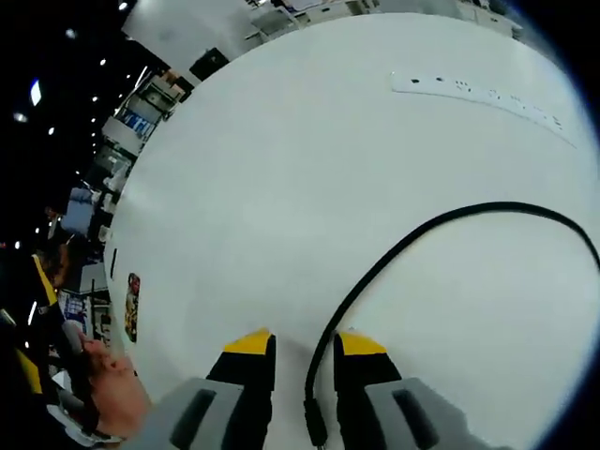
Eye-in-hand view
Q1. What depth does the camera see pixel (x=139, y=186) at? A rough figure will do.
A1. The camera sees pixel (x=139, y=186) at a depth of 60 cm.

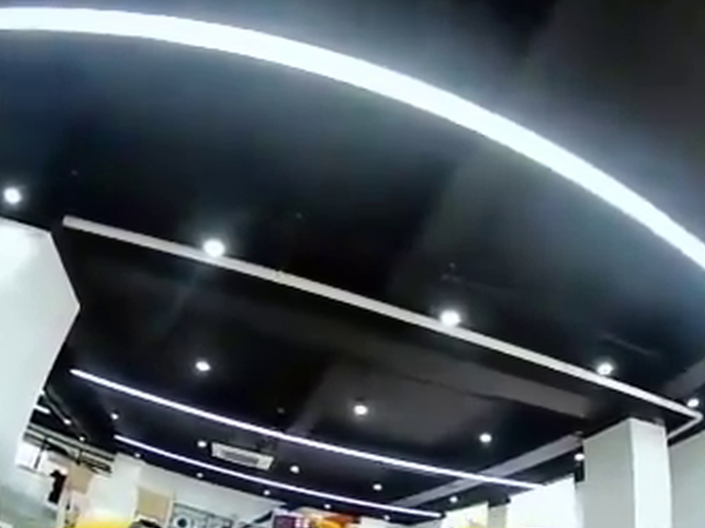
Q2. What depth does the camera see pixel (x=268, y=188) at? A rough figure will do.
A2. The camera sees pixel (x=268, y=188) at a depth of 288 cm.

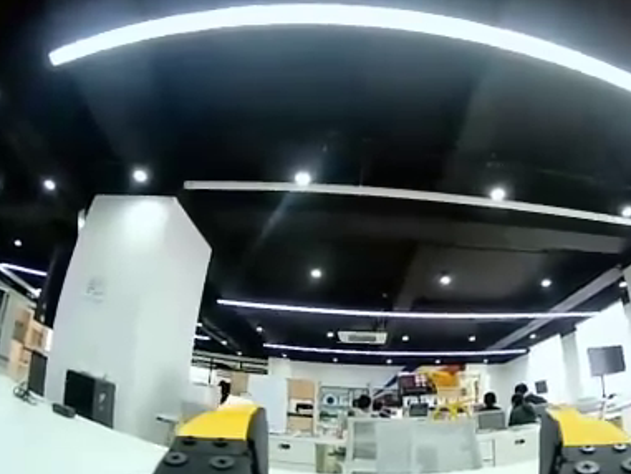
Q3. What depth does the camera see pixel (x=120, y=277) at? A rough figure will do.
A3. The camera sees pixel (x=120, y=277) at a depth of 264 cm.

